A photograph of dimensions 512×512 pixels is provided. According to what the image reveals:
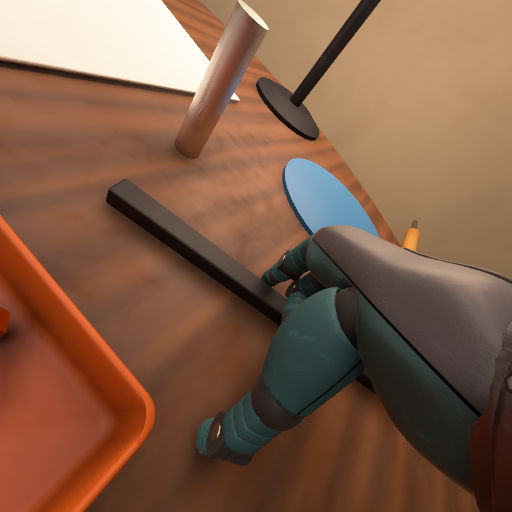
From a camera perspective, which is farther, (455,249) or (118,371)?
(455,249)

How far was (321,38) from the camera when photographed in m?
1.210

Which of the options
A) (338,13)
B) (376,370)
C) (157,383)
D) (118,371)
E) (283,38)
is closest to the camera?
(376,370)

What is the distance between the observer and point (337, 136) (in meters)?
1.352

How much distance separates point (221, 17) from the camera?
139.9 cm

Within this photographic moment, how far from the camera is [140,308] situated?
0.477 feet

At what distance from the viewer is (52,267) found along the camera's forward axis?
5.13 inches

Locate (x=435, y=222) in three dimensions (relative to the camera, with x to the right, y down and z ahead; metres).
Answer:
(0.931, -0.174, 1.288)

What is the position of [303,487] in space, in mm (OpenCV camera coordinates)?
(28, 138, 148)

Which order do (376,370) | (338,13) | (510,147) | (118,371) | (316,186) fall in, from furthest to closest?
(338,13), (510,147), (316,186), (118,371), (376,370)

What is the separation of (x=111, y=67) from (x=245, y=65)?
0.139 meters

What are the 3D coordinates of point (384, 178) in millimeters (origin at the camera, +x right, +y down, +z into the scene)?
(684, -412, 1322)

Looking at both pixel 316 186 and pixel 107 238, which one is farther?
pixel 316 186

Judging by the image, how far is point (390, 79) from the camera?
1.144 meters

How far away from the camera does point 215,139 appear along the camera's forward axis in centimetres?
28.7

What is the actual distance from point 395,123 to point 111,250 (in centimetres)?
144.6

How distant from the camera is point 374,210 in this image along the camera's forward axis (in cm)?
50.5

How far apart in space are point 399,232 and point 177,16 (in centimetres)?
138.4

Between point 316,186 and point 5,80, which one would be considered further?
point 316,186

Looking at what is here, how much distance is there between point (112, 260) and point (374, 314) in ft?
0.478

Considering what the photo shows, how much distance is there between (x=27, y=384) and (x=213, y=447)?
8.1 cm

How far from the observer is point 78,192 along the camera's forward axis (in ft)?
0.522

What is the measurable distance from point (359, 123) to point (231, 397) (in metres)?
1.468
